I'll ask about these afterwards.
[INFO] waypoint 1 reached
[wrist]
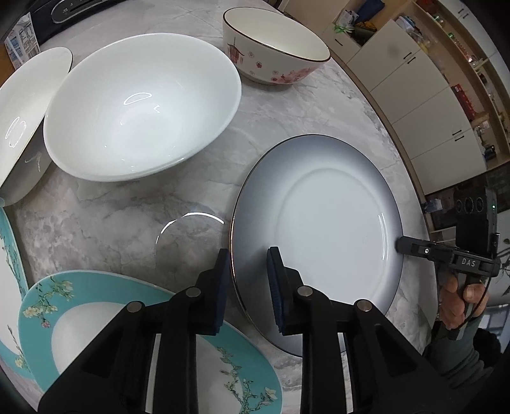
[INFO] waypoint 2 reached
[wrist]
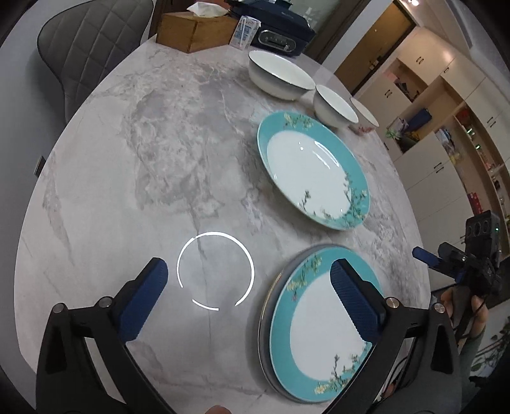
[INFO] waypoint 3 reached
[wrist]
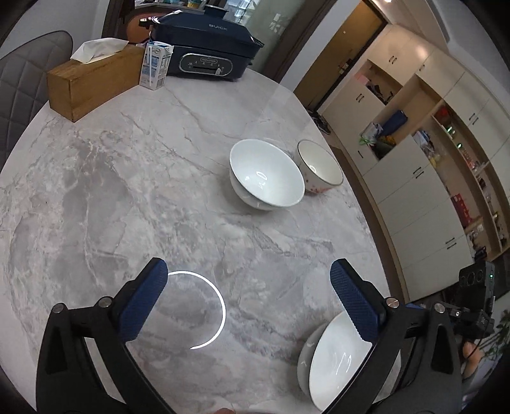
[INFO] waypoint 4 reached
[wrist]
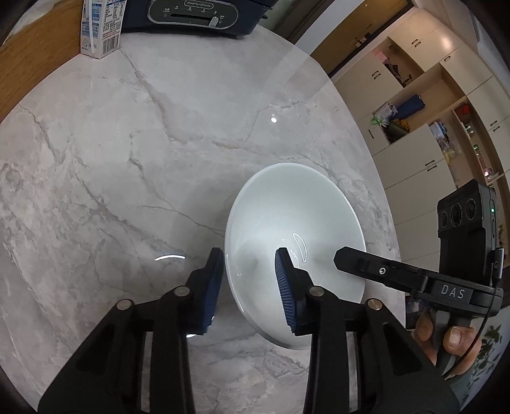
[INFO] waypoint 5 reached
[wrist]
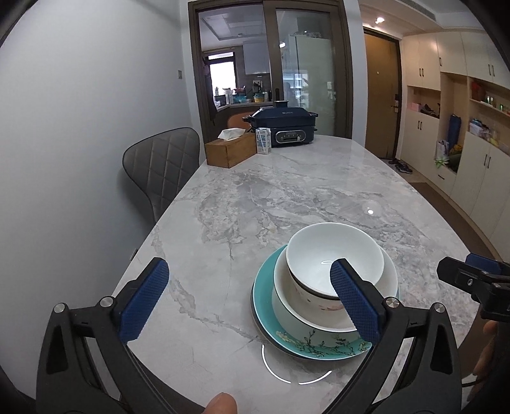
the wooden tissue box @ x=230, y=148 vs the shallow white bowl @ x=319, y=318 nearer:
the shallow white bowl
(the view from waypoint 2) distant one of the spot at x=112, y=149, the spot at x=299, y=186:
the spot at x=299, y=186
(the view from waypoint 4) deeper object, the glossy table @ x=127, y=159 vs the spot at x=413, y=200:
the spot at x=413, y=200
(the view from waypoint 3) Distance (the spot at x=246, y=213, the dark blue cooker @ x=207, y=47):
16.4 in
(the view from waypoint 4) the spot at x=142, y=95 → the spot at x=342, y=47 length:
119.8 in
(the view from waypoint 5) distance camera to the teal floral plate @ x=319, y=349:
6.6 in
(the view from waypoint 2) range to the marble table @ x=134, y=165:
7.4 in
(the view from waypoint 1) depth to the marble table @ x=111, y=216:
4.7 in
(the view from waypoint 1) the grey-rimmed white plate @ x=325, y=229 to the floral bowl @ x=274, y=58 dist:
6.1 in
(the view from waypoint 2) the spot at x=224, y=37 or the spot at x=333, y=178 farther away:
the spot at x=224, y=37
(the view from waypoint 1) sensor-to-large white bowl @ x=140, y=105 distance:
4.9 in
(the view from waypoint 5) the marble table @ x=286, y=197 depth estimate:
20.1 in
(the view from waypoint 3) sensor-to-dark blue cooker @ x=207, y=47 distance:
14.3 in
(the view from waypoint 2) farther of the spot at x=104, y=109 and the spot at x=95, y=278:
the spot at x=104, y=109
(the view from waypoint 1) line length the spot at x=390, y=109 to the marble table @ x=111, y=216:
96.7 in
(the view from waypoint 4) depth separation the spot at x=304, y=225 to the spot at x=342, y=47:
66.6 in
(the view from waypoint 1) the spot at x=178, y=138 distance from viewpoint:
5.2 in
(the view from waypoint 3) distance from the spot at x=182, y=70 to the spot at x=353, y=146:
107.3 in
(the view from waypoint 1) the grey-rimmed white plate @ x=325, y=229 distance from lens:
6.3 in
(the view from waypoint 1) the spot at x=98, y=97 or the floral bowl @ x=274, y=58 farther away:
the floral bowl @ x=274, y=58
